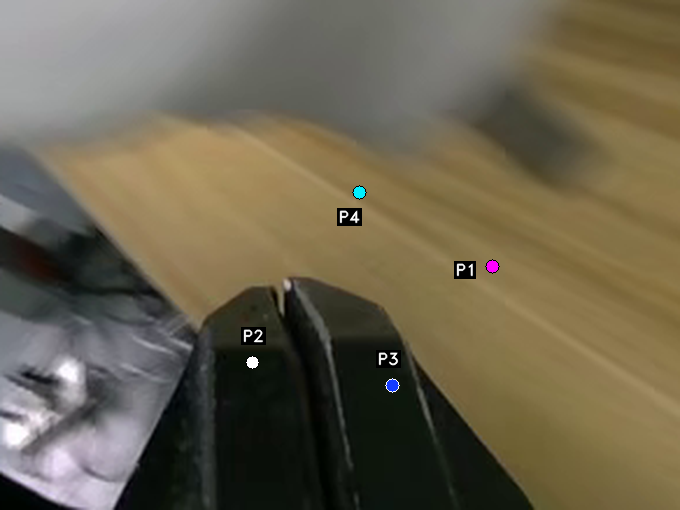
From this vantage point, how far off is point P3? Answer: About 0.075 meters from the camera.
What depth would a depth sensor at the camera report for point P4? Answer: 0.434 meters from the camera.
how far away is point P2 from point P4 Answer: Around 0.361 meters, point to point.
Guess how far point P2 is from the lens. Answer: 0.075 meters.
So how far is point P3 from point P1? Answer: Roughly 0.304 meters.
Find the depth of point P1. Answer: Roughly 0.374 meters from the viewpoint.
